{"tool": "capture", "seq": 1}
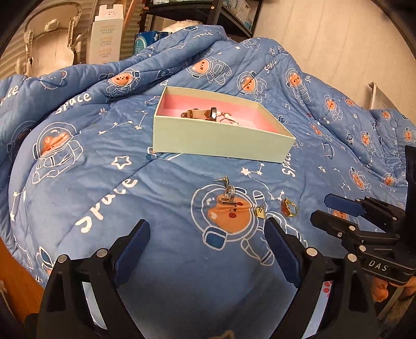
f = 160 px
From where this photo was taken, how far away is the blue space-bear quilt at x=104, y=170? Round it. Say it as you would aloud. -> Fourteen centimetres.
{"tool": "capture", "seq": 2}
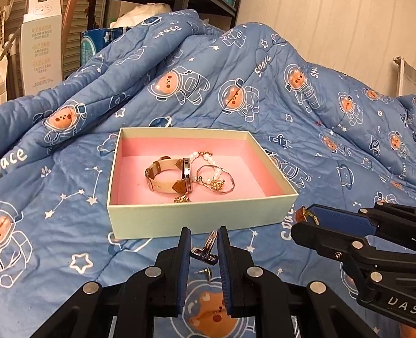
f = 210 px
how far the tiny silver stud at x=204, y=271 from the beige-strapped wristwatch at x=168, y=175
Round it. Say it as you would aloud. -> Fourteen centimetres.
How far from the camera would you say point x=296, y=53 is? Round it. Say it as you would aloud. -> Forty-six centimetres.
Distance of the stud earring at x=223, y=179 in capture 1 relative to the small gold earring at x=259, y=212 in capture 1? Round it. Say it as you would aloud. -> Five centimetres.
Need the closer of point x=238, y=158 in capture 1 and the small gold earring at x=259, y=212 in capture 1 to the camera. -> The small gold earring at x=259, y=212 in capture 1.
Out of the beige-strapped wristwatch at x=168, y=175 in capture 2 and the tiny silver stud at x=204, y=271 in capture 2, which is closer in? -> The tiny silver stud.
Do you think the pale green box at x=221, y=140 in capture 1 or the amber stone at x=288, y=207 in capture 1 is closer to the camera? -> The amber stone.
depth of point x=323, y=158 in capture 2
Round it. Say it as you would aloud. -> Forty-one centimetres.
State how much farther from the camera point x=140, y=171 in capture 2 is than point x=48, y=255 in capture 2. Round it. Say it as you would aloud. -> Fourteen centimetres.
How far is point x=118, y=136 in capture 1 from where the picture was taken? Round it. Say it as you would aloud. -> Nineteen centimetres.
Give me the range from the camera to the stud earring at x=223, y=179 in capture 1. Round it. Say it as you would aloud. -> Eighteen centimetres.
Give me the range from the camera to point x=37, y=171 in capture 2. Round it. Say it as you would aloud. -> Twenty-one centimetres.
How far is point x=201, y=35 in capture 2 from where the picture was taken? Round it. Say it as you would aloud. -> Forty-three centimetres.
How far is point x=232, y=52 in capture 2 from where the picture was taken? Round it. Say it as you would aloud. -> Thirty-eight centimetres.
